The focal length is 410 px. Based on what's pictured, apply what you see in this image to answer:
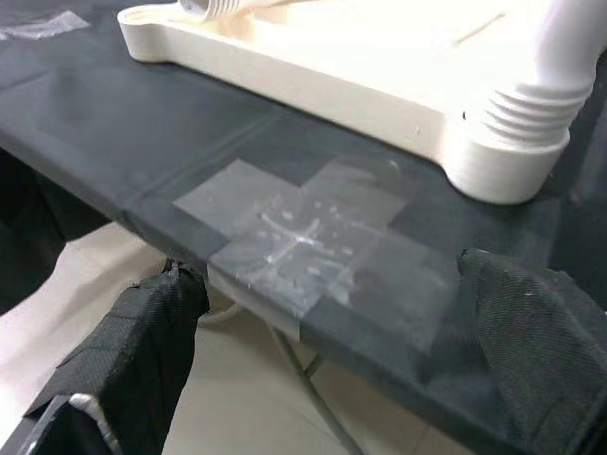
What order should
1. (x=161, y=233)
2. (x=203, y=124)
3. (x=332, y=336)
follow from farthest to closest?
(x=203, y=124) → (x=161, y=233) → (x=332, y=336)

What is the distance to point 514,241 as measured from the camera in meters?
0.22

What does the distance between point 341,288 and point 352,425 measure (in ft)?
2.22

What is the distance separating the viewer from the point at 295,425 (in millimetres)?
800

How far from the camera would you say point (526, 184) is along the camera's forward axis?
0.23m

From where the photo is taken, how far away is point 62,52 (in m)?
0.42

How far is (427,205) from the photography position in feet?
0.82

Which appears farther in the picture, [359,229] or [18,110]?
[18,110]

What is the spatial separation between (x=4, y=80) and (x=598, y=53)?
447mm

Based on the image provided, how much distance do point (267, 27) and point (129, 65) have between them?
0.14m

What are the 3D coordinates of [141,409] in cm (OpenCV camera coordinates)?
(-2.8, 3.2, 7.1)

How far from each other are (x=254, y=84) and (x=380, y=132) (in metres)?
0.13

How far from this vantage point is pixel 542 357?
73 millimetres

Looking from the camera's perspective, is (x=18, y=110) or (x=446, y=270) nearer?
(x=446, y=270)

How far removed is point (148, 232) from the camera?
10.12 inches

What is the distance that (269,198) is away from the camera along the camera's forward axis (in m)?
0.26

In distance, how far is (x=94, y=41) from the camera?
44.0 cm

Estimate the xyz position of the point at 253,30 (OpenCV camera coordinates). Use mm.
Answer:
(-47, -187, 389)

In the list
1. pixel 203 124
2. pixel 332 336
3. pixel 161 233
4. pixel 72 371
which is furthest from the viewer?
pixel 203 124

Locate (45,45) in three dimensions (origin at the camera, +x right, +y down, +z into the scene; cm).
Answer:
(-27.0, -19.1, 42.9)

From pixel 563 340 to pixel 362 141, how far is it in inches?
9.75

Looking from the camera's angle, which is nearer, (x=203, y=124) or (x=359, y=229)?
(x=359, y=229)

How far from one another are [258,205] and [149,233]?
7.1 cm
